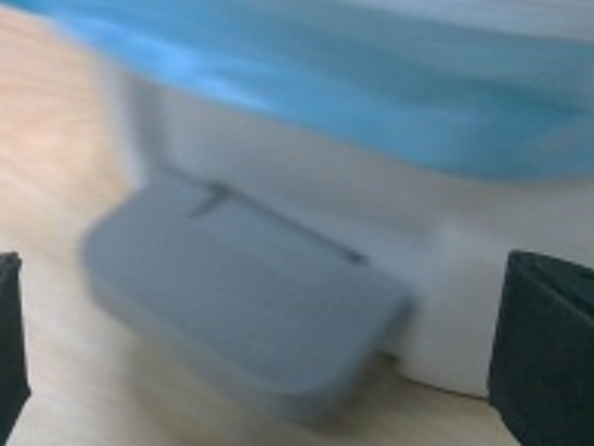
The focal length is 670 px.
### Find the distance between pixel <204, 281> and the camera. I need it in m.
about 0.147 m

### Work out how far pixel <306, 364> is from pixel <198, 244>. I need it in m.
about 0.040 m

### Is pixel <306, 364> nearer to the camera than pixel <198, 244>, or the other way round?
pixel <306, 364>

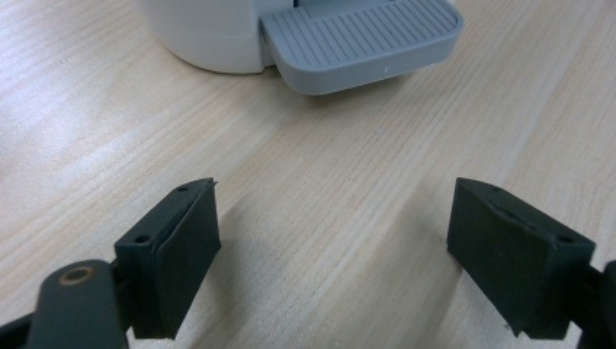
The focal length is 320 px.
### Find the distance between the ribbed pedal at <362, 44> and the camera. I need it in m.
about 0.112 m

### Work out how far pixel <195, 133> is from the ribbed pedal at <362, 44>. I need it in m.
about 0.073 m

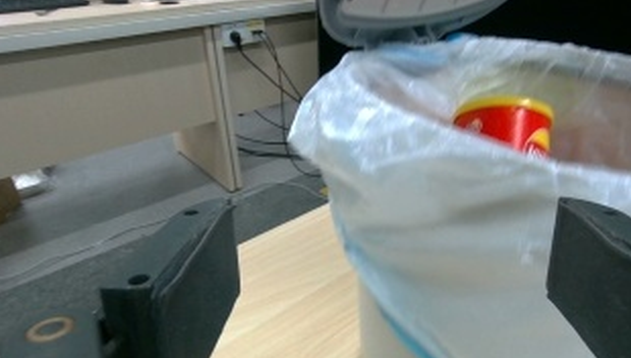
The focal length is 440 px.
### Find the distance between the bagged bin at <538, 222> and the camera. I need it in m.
about 0.157 m

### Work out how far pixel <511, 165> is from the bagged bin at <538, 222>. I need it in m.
about 0.024 m

